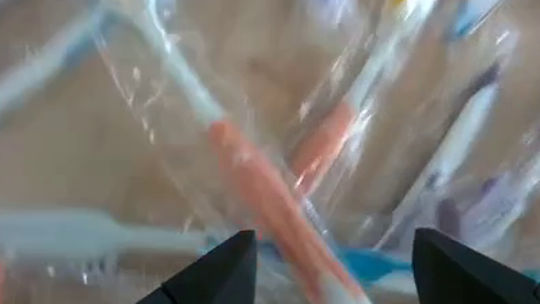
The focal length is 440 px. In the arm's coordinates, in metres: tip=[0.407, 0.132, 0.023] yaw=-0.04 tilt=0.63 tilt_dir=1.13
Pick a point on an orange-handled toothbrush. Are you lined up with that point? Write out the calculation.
Orange-handled toothbrush: at (265, 201)
Going straight down, the gripper lands at: (331, 253)
Offset right in the picture ≈ -0.019 m
Offset up in the picture ≈ 0.013 m
Picture right, in the arm's axes = (cos(yaw), sin(yaw)) = (cos(-0.04), sin(-0.04)) = (0.999, -0.040)
Picture up, in the arm's axes = (-sin(yaw), cos(yaw)) = (0.040, 0.999)
Move = offset right × picture right + offset up × picture up = -0.019 × (0.999, -0.040) + 0.013 × (0.040, 0.999) = (-0.018, 0.014) m
Target = tip + move = (0.407, 0.132) + (-0.018, 0.014) = (0.389, 0.146) m
Length of the move = √((-0.018)² + 0.014²) = 0.023 m
Lined up (within 0.02 m)? 0.023 ≥ 0.02, so no
